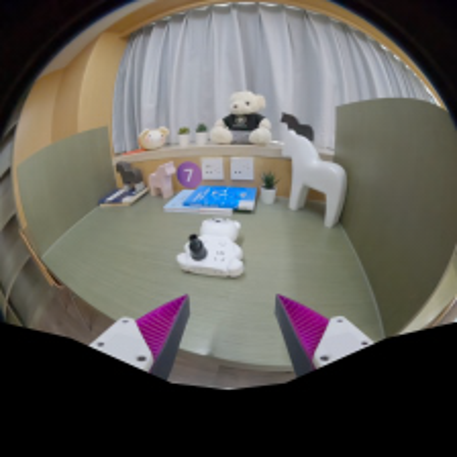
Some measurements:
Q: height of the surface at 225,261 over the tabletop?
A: 0.032 m
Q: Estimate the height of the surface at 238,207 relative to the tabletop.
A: 0.022 m
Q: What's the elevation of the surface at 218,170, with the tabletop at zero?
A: 0.098 m
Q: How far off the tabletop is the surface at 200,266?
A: 0.024 m
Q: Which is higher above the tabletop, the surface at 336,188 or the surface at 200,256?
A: the surface at 336,188
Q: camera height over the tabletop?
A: 0.262 m
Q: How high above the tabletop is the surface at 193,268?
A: 0.016 m
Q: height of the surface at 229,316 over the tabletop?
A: 0.000 m
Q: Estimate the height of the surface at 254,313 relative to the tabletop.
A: 0.000 m
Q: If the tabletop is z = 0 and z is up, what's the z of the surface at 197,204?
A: 0.024 m
